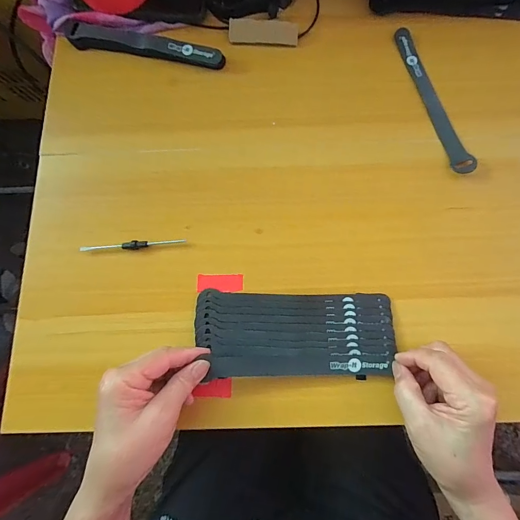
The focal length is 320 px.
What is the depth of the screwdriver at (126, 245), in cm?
35.2
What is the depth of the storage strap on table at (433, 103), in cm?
37.6
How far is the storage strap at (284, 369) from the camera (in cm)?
31.9
